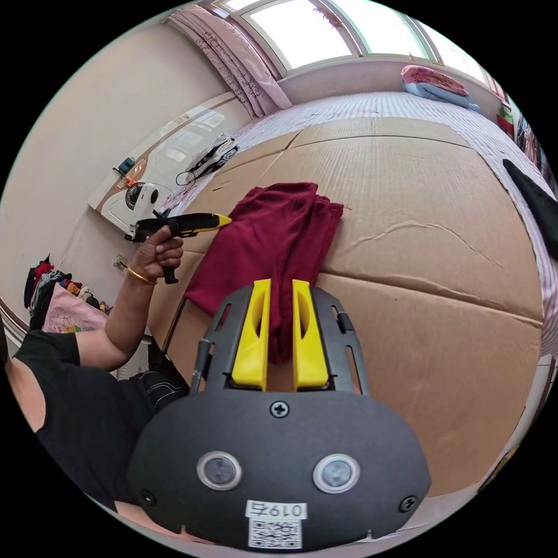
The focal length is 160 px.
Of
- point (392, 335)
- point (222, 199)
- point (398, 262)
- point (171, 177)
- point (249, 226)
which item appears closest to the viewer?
point (392, 335)

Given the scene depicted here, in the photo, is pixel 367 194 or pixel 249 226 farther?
pixel 249 226

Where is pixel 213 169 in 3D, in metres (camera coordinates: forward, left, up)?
(1.304, 0.638, 1.070)

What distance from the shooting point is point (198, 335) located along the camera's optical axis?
381 millimetres

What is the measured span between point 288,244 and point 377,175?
1.096ft

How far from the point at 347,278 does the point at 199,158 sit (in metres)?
1.768

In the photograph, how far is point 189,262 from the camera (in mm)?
561

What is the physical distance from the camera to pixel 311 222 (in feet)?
1.035

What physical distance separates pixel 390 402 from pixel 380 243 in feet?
0.866

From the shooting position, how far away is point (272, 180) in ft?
1.880

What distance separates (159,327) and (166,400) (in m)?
0.259

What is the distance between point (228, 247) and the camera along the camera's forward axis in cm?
42.2

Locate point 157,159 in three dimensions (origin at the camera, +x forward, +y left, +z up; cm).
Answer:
(130.1, 145.0, 145.1)

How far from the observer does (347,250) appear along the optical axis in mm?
291

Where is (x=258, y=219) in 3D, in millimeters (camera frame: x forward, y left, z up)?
(416, 55, 160)

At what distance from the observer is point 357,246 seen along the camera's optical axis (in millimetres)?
285

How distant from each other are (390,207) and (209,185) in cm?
117.4

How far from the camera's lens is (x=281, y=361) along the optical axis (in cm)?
24.6

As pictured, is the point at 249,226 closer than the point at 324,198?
No

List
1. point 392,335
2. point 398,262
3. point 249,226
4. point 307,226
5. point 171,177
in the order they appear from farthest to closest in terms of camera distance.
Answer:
point 171,177
point 249,226
point 307,226
point 398,262
point 392,335

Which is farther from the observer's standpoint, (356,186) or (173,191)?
(173,191)

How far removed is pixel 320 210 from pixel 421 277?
0.230 m

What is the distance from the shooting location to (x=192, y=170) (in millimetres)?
1364
